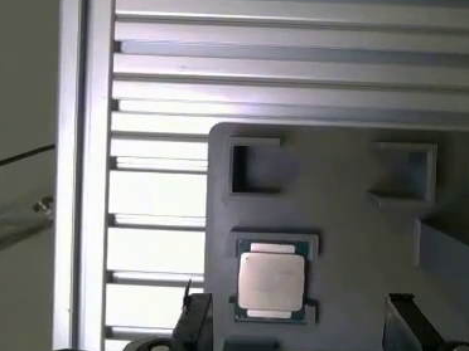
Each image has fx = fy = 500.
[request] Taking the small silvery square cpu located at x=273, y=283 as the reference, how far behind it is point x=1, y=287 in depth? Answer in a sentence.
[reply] The range offset of point x=1, y=287 beyond the small silvery square cpu located at x=273, y=283 is 90.4 centimetres.
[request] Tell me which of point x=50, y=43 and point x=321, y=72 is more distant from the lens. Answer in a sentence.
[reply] Between point x=50, y=43 and point x=321, y=72, the object deeper in the scene is point x=50, y=43.
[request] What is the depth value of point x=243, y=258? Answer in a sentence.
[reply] The camera depth at point x=243, y=258 is 32.4 centimetres.
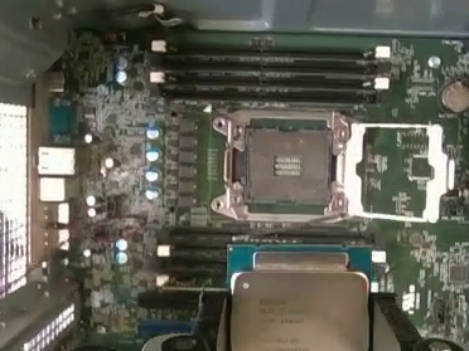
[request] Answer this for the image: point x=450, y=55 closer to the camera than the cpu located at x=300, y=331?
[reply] No.
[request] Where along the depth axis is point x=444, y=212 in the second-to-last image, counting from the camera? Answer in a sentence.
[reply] The z-distance from the camera to point x=444, y=212 in the second-to-last image is 32.8 centimetres.
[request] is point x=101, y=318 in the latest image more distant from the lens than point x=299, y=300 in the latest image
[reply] Yes.
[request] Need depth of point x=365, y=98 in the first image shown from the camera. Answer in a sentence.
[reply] From the lens, point x=365, y=98 in the first image shown is about 33.3 centimetres away.
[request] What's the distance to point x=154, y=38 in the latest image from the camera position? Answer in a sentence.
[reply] The distance from the camera to point x=154, y=38 in the latest image is 33.2 centimetres.
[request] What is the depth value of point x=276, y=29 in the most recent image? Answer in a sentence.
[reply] The distance between the lens and point x=276, y=29 in the most recent image is 33.0 centimetres.
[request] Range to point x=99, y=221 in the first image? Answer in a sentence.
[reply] Looking through the camera, point x=99, y=221 in the first image is about 35.0 centimetres away.
